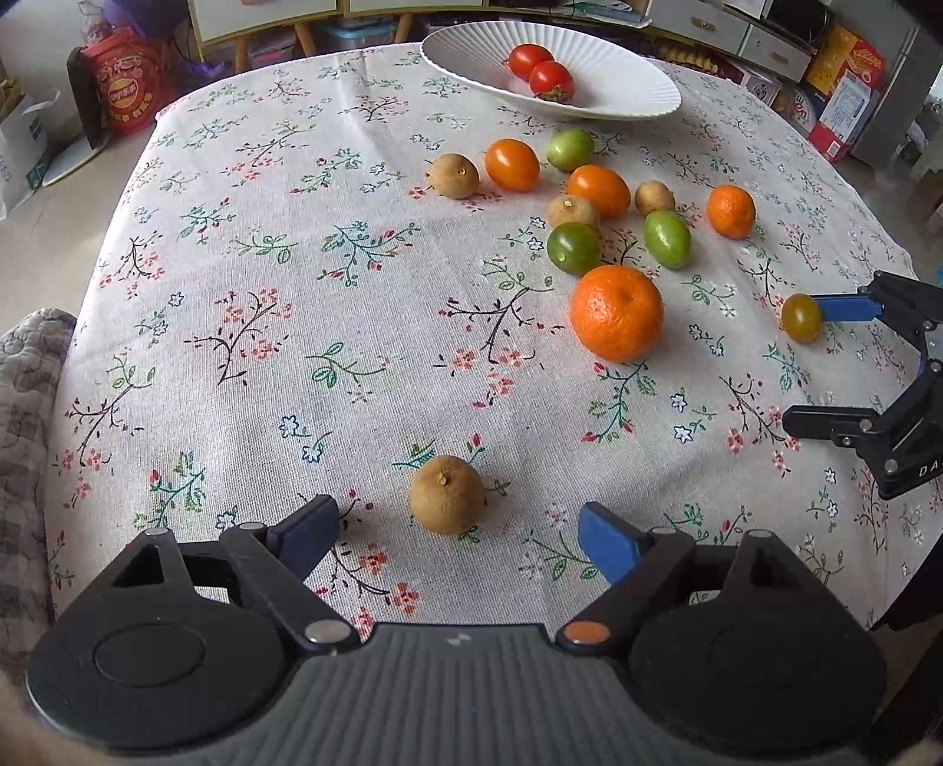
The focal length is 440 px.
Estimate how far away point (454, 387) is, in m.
0.176
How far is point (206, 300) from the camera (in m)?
0.187
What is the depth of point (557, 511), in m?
0.155
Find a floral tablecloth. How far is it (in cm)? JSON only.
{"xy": [266, 330], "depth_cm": 18.2}
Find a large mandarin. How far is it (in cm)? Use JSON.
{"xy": [616, 313], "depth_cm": 16.1}
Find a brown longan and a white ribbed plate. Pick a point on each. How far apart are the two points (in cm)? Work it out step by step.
Brown longan: at (447, 494), depth ≈ 13.6 cm
White ribbed plate: at (625, 89), depth ≈ 27.7 cm
Difference across the image ≈ 32.4 cm
Depth difference = 27.7 - 13.6 = 14.1 cm
Straight-line distance = sqrt(difference across the image^2 + depth difference^2) = sqrt(32.4^2 + 14.1^2) = 35.3 cm
